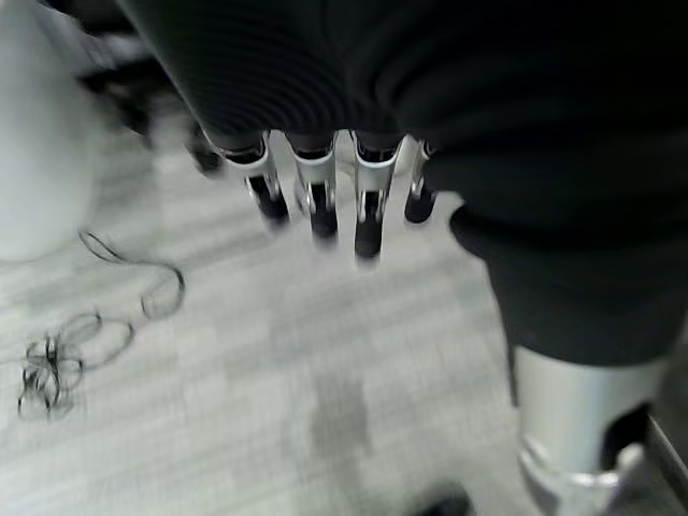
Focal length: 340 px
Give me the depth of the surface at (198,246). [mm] Around 749 millimetres.
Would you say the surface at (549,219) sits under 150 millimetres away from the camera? Yes.
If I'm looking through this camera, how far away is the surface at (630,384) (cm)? Its depth is about 12.8 centimetres.
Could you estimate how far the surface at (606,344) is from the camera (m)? Somewhere near 0.117 metres.
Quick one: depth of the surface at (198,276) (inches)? It's 28.1 inches away.
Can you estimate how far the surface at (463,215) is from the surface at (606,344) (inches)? About 3.2 inches.
